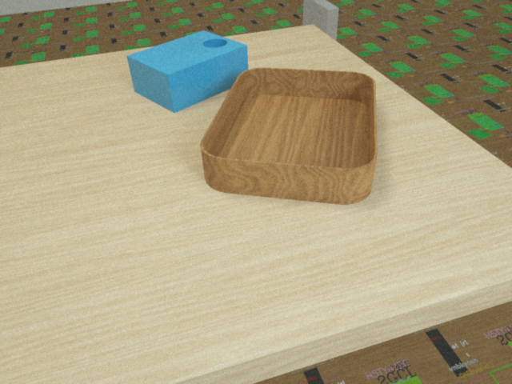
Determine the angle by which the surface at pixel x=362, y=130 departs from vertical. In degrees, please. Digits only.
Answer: 90
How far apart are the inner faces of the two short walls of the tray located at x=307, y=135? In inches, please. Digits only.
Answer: 7.0
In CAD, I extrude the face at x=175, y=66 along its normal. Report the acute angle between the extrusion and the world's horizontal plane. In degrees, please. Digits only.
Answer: 90
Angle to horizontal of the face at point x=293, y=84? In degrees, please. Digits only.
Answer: 90
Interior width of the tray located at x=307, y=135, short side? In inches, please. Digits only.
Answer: 5.4
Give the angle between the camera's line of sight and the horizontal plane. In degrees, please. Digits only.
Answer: 38
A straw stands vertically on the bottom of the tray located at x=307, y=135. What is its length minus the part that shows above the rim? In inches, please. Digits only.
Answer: 1.2
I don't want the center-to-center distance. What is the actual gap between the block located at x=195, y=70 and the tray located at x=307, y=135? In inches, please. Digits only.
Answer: 1.3
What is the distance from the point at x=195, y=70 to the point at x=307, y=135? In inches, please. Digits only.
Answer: 5.7
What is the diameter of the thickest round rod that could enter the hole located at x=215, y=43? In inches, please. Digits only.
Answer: 1.2
